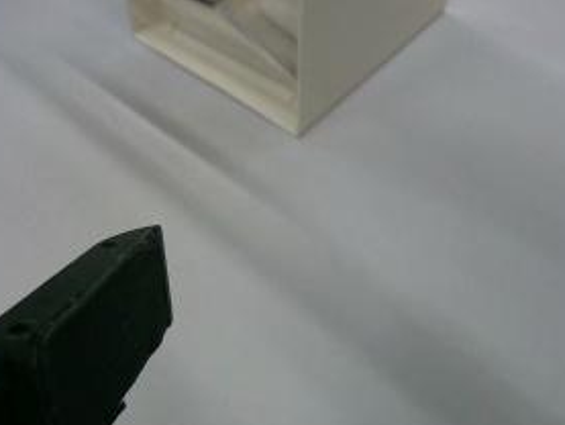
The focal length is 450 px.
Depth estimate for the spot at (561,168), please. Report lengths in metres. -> 0.176
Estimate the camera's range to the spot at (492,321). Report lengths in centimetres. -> 14.7
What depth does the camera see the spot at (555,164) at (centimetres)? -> 17.8
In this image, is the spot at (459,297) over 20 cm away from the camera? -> no
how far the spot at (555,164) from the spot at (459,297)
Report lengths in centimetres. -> 7.8
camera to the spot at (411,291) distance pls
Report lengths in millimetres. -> 159
